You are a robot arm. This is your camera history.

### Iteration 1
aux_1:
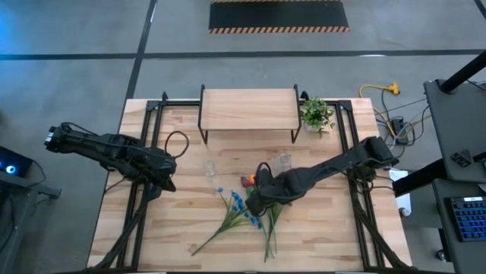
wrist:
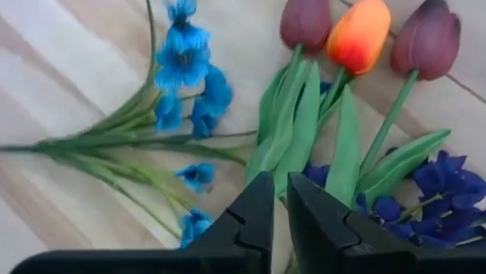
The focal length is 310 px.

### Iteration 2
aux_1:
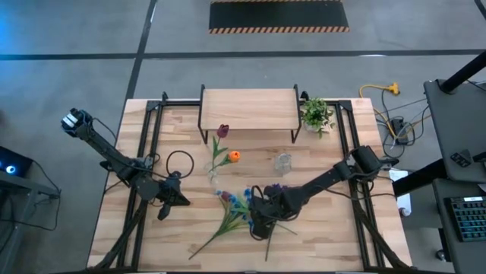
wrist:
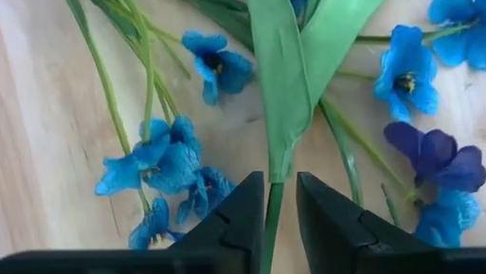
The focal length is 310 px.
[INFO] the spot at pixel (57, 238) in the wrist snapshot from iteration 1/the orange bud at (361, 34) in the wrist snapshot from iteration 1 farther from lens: spot at pixel (57, 238) in the wrist snapshot from iteration 1
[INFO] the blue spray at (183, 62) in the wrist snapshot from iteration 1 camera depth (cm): 19.9
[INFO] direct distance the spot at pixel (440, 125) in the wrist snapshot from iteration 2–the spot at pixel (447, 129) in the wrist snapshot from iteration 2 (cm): 0.3
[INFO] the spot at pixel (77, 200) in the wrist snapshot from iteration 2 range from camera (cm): 13.5
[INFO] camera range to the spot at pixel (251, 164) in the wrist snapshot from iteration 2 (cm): 12.3
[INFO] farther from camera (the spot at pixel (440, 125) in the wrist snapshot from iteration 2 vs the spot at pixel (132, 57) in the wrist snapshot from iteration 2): spot at pixel (132, 57) in the wrist snapshot from iteration 2
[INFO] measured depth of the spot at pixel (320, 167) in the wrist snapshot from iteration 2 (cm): 11.8
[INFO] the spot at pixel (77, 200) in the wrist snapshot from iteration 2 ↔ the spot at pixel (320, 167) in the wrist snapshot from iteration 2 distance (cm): 10.4
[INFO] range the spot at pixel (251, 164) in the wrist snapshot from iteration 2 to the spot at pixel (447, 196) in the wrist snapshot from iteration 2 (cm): 7.1
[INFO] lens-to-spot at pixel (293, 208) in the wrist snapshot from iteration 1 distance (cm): 9.2
